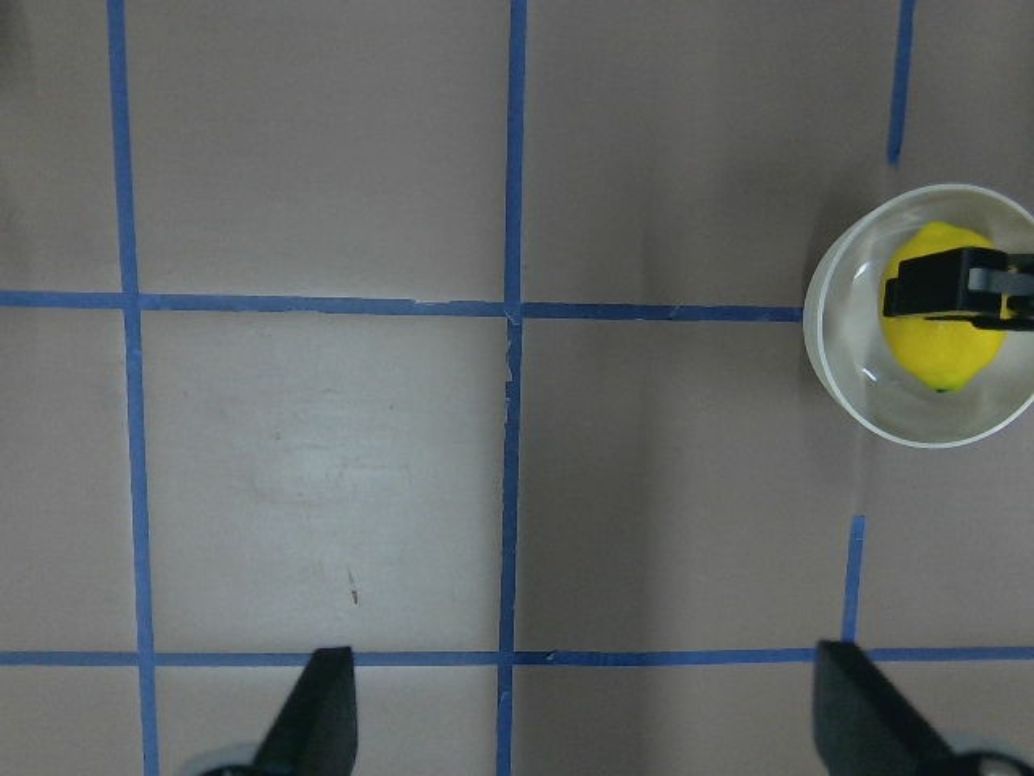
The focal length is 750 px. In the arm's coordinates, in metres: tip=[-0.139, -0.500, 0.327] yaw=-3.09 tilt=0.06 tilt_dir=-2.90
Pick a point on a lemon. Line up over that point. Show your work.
Lemon: at (945, 354)
Going straight down, the gripper lands at: (512, 428)
Error right in the image ≈ 0.258 m
Error up in the image ≈ 0.046 m
Image right, in the arm's axes = (cos(yaw), sin(yaw)) = (cos(-3.09), sin(-3.09)) = (-0.999, -0.052)
Image up, in the arm's axes = (-sin(yaw), cos(yaw)) = (0.052, -0.999)
Move = error right · image right + error up · image up = 0.258 · (-0.999, -0.052) + 0.046 · (0.052, -0.999) = (-0.255, -0.059) m
New position = tip + move = (-0.139, -0.500) + (-0.255, -0.059) = (-0.394, -0.559) m
Length of the move = √((-0.255)² + (-0.059)²) = 0.262 m
Lined up to begin with (within 0.02 m)? 0.262 ≥ 0.02, so no
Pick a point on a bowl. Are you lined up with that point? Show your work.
Bowl: at (857, 367)
Going straight down, the gripper lands at: (512, 428)
Error right in the image ≈ 0.225 m
Error up in the image ≈ 0.035 m
Image right, in the arm's axes = (cos(yaw), sin(yaw)) = (cos(-3.09), sin(-3.09)) = (-0.999, -0.052)
Image up, in the arm's axes = (-sin(yaw), cos(yaw)) = (0.052, -0.999)
Move = error right · image right + error up · image up = 0.225 · (-0.999, -0.052) + 0.035 · (0.052, -0.999) = (-0.223, -0.047) m
New position = tip + move = (-0.139, -0.500) + (-0.223, -0.047) = (-0.362, -0.547) m
Length of the move = √((-0.223)² + (-0.047)²) = 0.228 m
Lined up (within 0.02 m)? 0.228 ≥ 0.02, so no
